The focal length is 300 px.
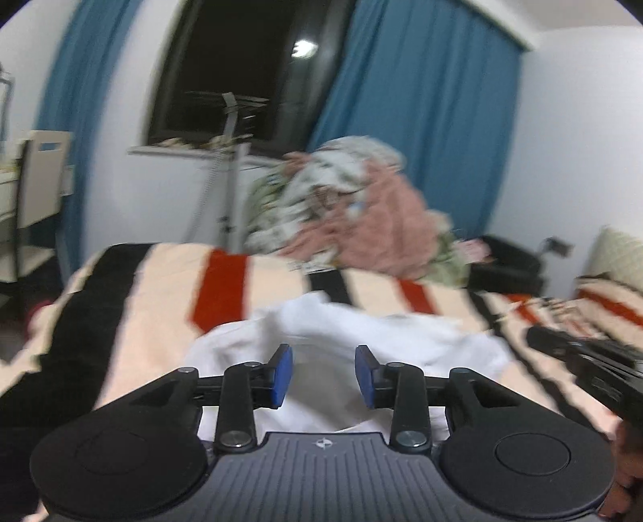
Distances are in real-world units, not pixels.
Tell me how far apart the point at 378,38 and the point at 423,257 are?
4.319 feet

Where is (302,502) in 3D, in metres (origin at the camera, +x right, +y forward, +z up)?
(-0.004, 0.043, -0.040)

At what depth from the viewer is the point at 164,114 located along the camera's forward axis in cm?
137.8

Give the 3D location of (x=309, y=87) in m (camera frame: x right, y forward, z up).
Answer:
(-0.085, 1.547, 1.168)

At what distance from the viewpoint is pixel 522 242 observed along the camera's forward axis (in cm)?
173.7

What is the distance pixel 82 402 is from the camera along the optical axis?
0.620 feet

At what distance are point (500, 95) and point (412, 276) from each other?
164.7 centimetres

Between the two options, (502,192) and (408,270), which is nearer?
(408,270)

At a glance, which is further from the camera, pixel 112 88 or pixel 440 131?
pixel 440 131

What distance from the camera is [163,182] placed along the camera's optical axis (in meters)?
1.44

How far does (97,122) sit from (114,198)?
1.570 feet

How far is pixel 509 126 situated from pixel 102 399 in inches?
100.30

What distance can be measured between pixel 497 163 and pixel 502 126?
29.8cm

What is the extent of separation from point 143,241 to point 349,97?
1.44m

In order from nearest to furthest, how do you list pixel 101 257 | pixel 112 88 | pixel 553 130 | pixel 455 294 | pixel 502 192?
pixel 101 257 → pixel 455 294 → pixel 112 88 → pixel 553 130 → pixel 502 192

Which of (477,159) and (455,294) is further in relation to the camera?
(477,159)

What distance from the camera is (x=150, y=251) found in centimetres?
50.1

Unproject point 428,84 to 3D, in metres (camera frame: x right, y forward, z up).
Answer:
(0.653, 1.506, 1.227)

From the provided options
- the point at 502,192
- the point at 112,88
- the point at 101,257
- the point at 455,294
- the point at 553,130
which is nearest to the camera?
the point at 101,257

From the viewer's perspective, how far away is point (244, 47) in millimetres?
1341

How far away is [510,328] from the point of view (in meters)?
0.64

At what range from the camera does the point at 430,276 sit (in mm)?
1361

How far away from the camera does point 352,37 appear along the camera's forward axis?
130.6 centimetres
